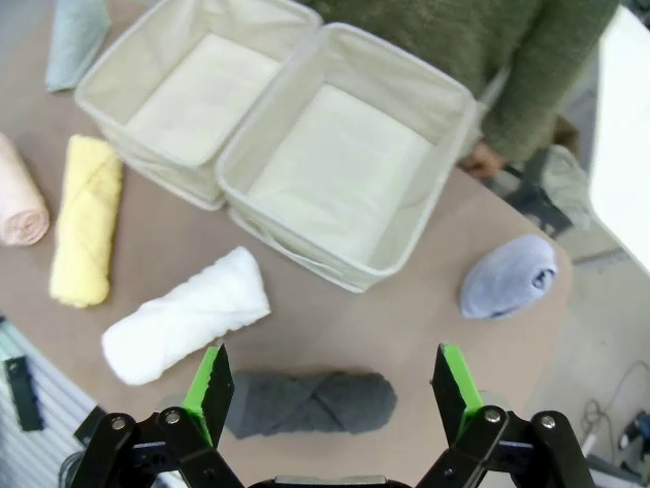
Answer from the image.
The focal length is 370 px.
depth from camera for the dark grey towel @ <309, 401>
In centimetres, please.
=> Estimated at 39.8 centimetres.
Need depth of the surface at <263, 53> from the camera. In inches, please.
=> Looks like 21.8 inches.
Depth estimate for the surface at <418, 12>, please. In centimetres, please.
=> Somewhere near 44.5 centimetres.
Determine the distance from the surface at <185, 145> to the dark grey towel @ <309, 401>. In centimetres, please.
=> About 39.1 centimetres.
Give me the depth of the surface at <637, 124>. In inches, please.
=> It's 29.2 inches away.
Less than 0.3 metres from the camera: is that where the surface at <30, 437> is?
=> no
